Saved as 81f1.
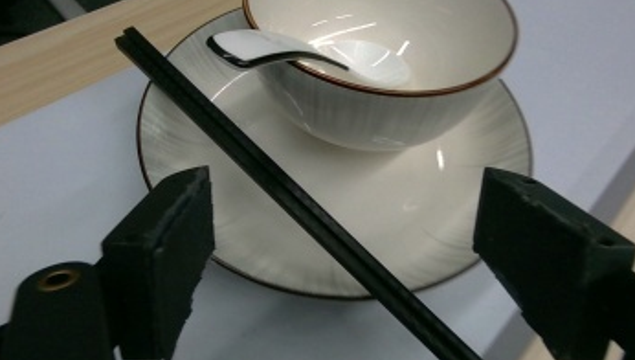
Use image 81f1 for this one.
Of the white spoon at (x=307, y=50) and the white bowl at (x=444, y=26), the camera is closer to the white spoon.
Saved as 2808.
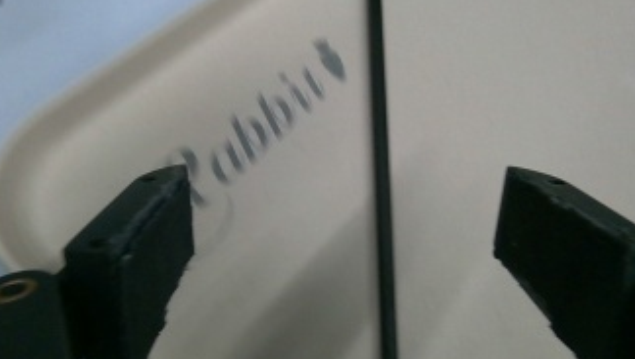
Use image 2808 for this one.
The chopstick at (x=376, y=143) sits 16 centimetres from the camera.
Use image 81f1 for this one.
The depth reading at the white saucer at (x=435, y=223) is 18 centimetres.
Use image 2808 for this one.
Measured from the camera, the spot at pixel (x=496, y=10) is 20 centimetres away.
